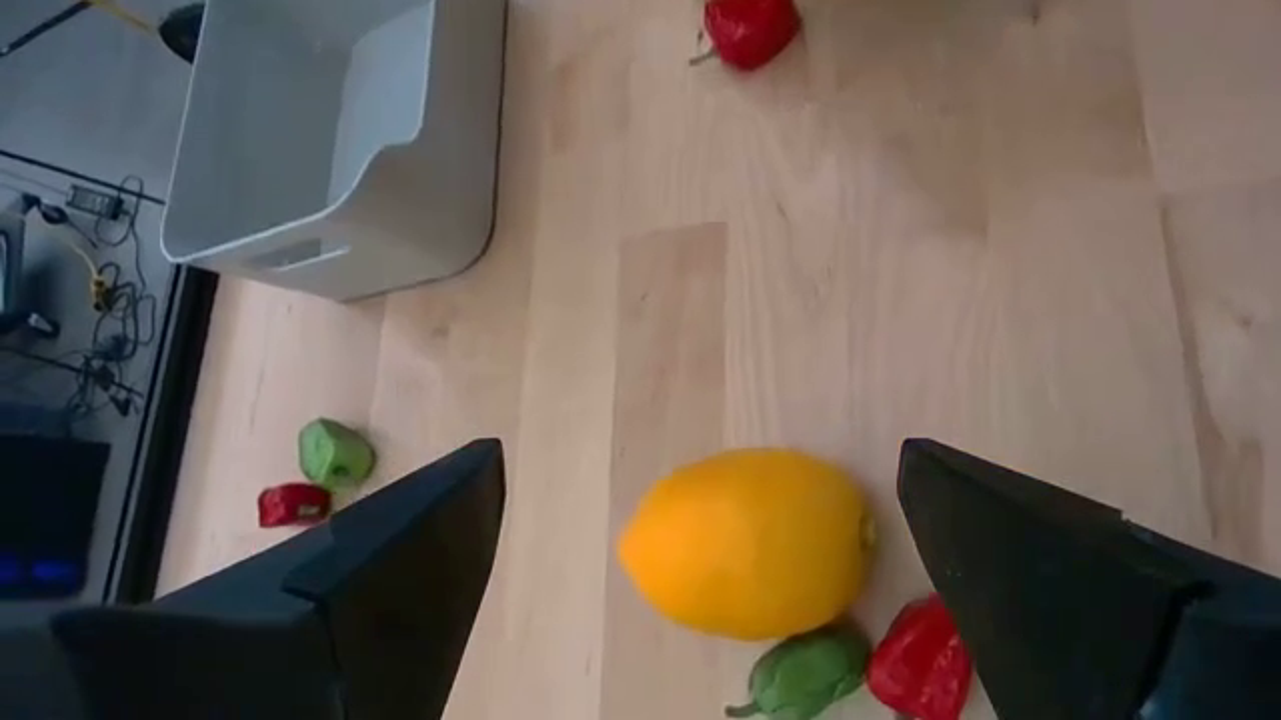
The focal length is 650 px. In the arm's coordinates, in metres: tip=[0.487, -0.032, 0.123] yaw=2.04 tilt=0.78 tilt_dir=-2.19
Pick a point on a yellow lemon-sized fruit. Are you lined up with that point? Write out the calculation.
Yellow lemon-sized fruit: pixel (745, 541)
Where the gripper would land if lowered straight down: (803, 519)
Gap right in the image ≈ -0.015 m
Gap up in the image ≈ -0.005 m
Image right, in the arm's axes = (cos(yaw), sin(yaw)) = (cos(2.04), sin(2.04)) = (-0.452, 0.892)
Image up, in the arm's axes = (-sin(yaw), cos(yaw)) = (-0.892, -0.452)
Move = gap right * image right + gap up * image up = -0.015 * (-0.452, 0.892) + (-0.005) * (-0.892, -0.452) = (0.011, -0.011) m
New position = tip + move = (0.487, -0.032) + (0.011, -0.011) = (0.498, -0.043) m
Distance to move = sqrt(0.011^2 + (-0.011)^2) = 0.016 m
Lined up (within 0.02 m)? 0.016 < 0.02, so yes
